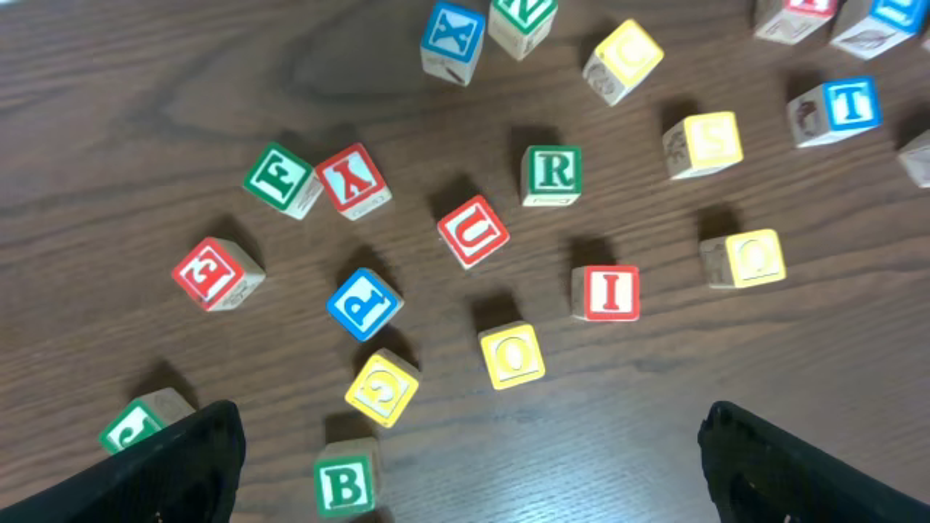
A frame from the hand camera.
Question: Which answer, left or right, is the mistaken side of the gripper where the green-marked cube near x=554, y=164 sits in the camera view?
Answer: Left

Question: If the arm is centered on the green-marked cube near x=554, y=164 and needs to be centered on the wooden cube near x=218, y=273, does it move right or left in the camera view?
Answer: Left

Question: Quick one: tapping the yellow-faced cube near x=509, y=342 to move it nearer the wooden cube near x=218, y=273. left or right side, as seen in the image?
Answer: Right

